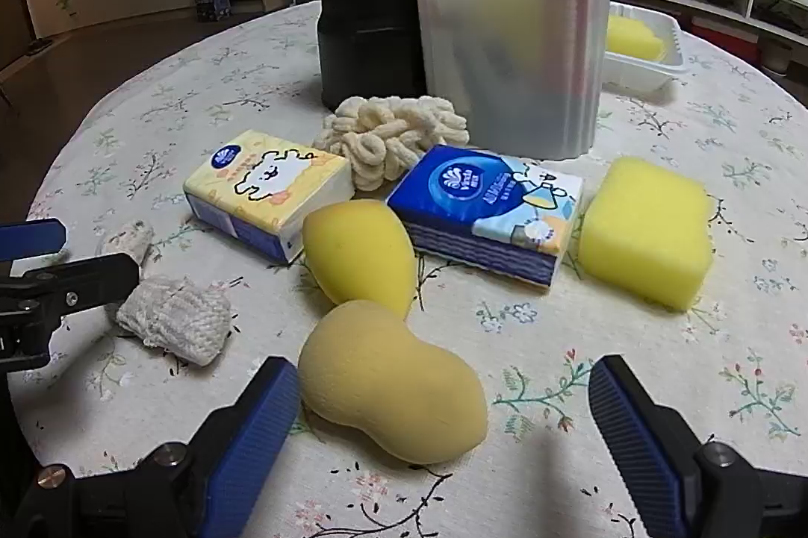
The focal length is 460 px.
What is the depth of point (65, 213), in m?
0.226
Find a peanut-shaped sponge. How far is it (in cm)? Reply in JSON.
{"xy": [392, 392], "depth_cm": 11.8}
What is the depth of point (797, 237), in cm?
20.1
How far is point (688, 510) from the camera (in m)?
0.061
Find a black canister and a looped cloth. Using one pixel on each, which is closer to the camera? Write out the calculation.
Black canister: pixel (366, 16), depth ≈ 24.4 cm
Looped cloth: pixel (392, 131), depth ≈ 20.5 cm
Comparison: 20.5 < 24.4
Answer: looped cloth
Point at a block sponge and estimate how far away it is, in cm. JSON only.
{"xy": [645, 230], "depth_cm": 17.1}
